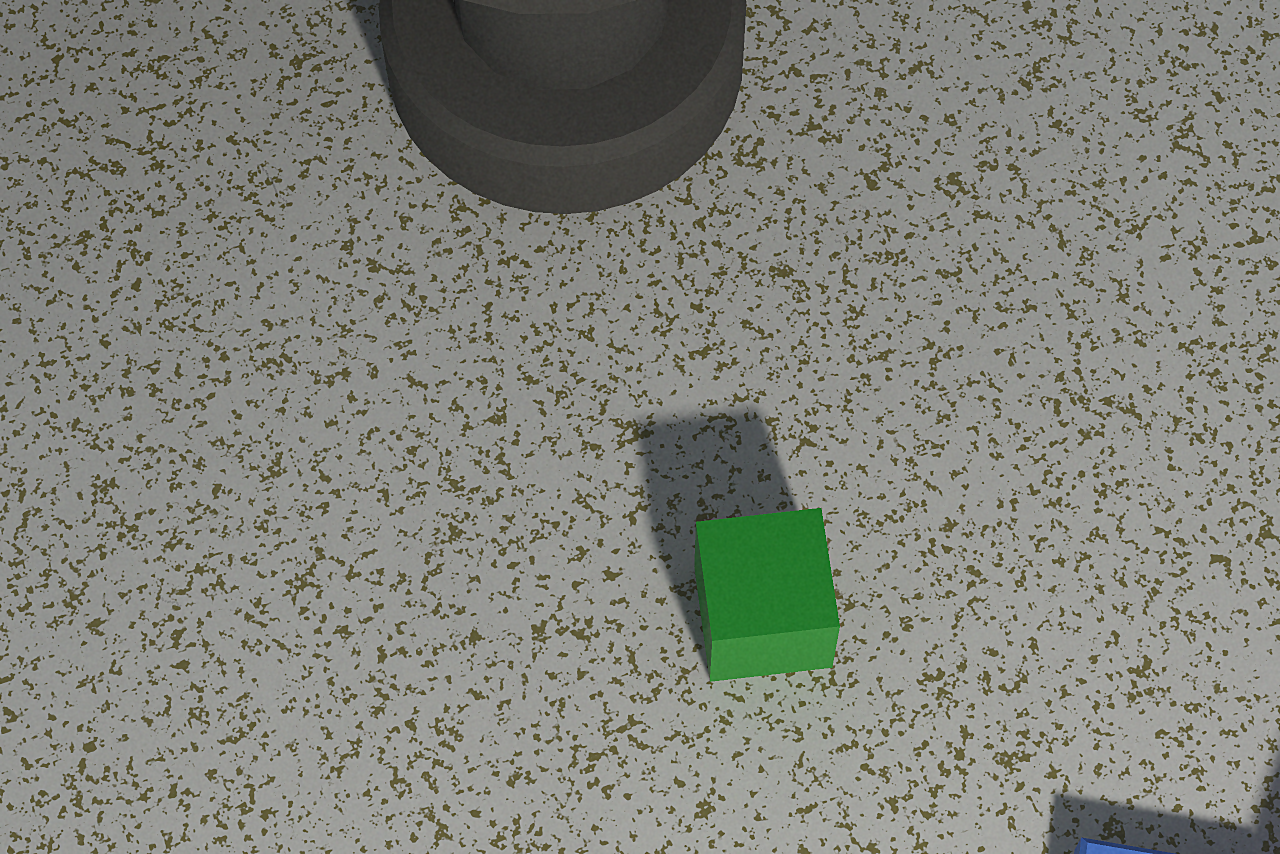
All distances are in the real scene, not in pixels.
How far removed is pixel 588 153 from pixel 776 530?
11.9 cm

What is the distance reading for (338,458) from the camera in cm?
73.4

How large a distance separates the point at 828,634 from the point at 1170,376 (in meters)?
0.131

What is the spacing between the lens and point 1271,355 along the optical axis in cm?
74.5

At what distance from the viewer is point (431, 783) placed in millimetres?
698

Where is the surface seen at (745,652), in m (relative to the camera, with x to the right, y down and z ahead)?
(0.027, 0.057, 0.690)

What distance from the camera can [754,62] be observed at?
78.4 centimetres

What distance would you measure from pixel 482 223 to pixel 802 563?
146 millimetres

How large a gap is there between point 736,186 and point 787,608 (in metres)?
0.142

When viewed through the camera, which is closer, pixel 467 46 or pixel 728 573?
pixel 728 573

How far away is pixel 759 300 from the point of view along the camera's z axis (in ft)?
2.470

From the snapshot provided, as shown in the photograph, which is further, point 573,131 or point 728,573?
point 573,131

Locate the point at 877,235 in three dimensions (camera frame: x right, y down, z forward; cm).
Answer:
(6.6, -5.4, 76.1)

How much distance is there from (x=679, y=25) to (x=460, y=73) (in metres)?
0.062

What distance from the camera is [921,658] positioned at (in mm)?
711

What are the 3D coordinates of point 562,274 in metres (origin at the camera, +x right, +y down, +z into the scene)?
(-0.022, -0.042, 0.756)

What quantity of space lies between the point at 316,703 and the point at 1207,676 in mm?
232

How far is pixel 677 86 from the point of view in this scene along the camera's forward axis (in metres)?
0.740

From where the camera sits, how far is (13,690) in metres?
0.708

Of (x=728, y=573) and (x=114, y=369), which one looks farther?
(x=114, y=369)

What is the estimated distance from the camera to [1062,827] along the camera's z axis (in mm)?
692
